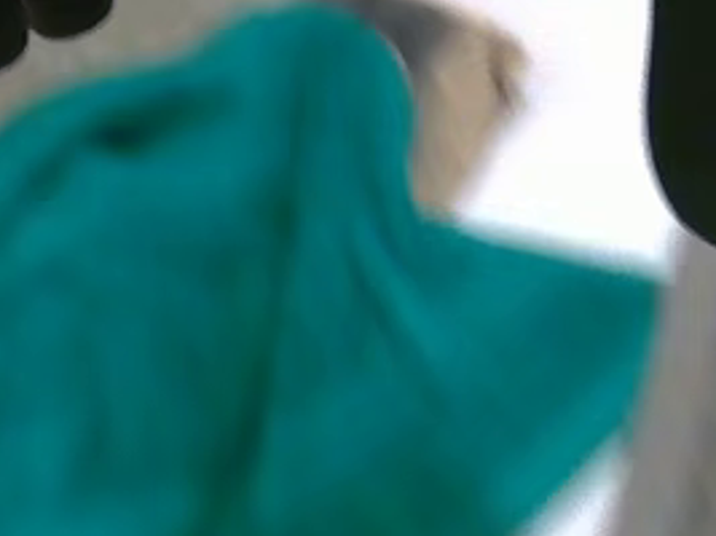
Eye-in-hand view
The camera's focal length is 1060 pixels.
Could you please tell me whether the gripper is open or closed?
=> The gripper appears to be open, with its dark fingers apart at opposite edges of the view.
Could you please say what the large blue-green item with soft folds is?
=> It appears to be a piece of cloth.
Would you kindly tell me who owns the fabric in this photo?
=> Sorry, the photo can't show that.
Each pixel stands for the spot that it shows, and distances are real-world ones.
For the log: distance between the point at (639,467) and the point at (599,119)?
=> That's roughly 16.0 cm.
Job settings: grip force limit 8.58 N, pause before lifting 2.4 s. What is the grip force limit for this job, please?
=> It is 8.58 N.
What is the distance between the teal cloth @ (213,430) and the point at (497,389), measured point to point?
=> roughly 9.0 cm
